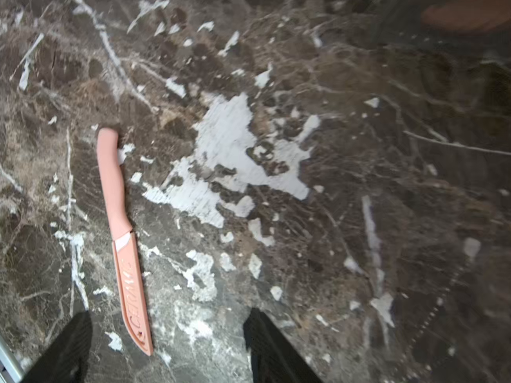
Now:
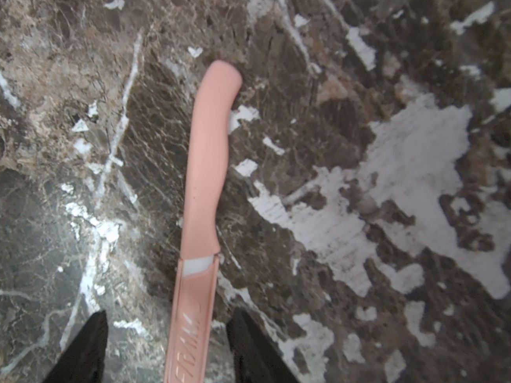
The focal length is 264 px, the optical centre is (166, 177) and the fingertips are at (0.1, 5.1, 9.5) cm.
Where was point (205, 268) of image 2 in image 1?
[127, 241]
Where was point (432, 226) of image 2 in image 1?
[247, 169]
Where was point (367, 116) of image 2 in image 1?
[190, 122]
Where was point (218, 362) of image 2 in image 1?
[153, 297]
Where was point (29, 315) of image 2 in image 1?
[51, 302]
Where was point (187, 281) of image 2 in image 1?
[120, 253]
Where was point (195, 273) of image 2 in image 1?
[123, 246]
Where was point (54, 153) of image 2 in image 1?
[43, 208]
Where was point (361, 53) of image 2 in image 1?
[176, 90]
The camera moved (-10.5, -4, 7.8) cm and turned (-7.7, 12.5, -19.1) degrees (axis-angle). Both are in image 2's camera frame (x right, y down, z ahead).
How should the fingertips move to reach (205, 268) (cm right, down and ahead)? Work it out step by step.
In image 1: (127, 241)
Lens distortion: small
With the camera's turn undone = (127, 241) rotated by (7.7, -12.5, 19.1) degrees = (53, 181)
Parallax in x = 53 - 205 = -152 px
Pixels from centre = 53 - 166 = -113 px
Depth = (focal length × move right - pixels from centre × move ahead) / parallax = (264 × (-10.5) - (-113) × 7.8) / (-152) = (-2772 - (-881.4)) / (-152) = -1890.6 / (-152) = 12.4 cm
Right of the camera ≈ 1.8 cm
Down from the camera ≈ 4.0 cm
Offset = (right, down, depth) - fingertips = (1.8, 4.0, 12.4) - (0.1, 5.1, 9.5) = (1.7, -1.1, 2.9) cm
Would the fingertips close on that exact spot? no
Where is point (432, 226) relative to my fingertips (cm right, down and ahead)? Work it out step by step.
In image 1: (247, 169)
Lens distortion: small
With the camera's turn undone = (247, 169) rotated by (7.7, -12.5, 19.1) degrees = (192, 152)
Parallax in x = 192 - 432 = -240 px
Pixels from centre = 192 - 166 = 26 px
Depth = (focal length × move right - pixels from centre × move ahead) / parallax = (264 × (-10.5) - 26 × 7.8) / (-240) = (-2772 - 202.8) / (-240) = -2974.8 / (-240) = 12.4 cm
Right of the camera ≈ 12.6 cm
Down from the camera ≈ 2.1 cm
Offset = (right, down, depth) - fingertips = (12.6, 2.1, 12.4) - (0.1, 5.1, 9.5) = (12.5, -3.0, 2.9) cm
Would the fingertips close on that exact spot? no
